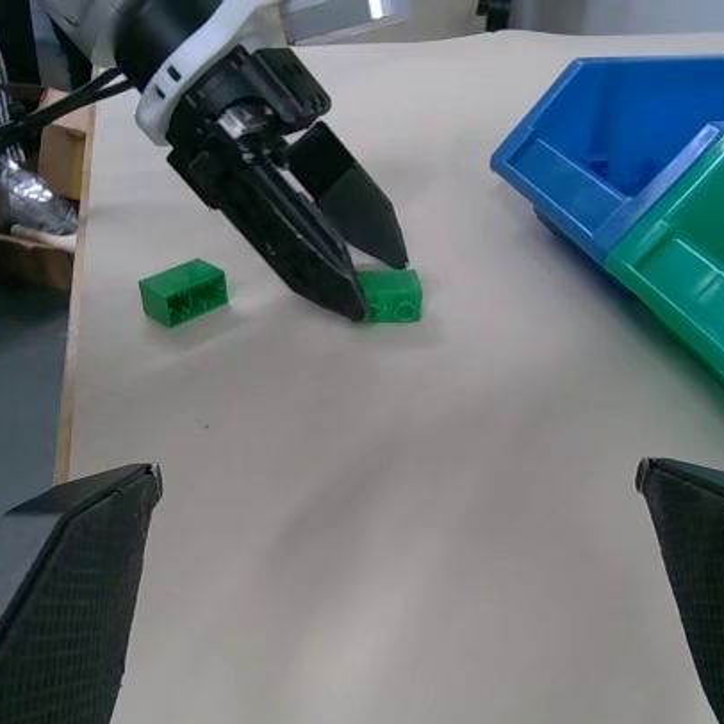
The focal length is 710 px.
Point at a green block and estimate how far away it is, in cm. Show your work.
Pixel: (184, 293)
Edges: (145, 308), (223, 278)
Apparent span = sqrt((223 - 145)^2 + (308 - 278)^2) = 84 px
Actual span: about 3.4 cm
Distance from the camera = focal length * actual span / apparent span = 710 * 3.4 / 84 = 28.7 cm
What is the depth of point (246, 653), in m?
0.177
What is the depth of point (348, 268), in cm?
27.4
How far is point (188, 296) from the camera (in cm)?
28.4
